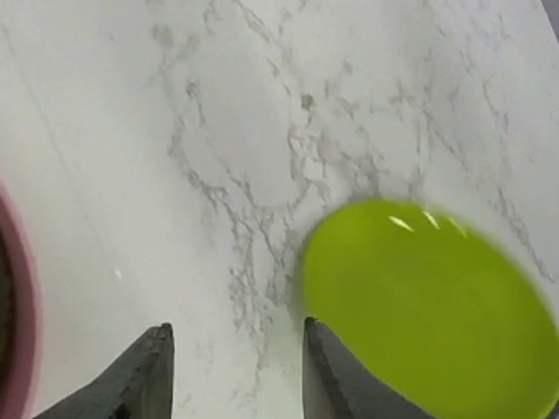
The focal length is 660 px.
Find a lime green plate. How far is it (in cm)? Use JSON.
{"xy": [432, 307], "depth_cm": 38.8}
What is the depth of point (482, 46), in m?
0.517
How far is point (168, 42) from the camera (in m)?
0.331
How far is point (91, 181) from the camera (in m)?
0.288
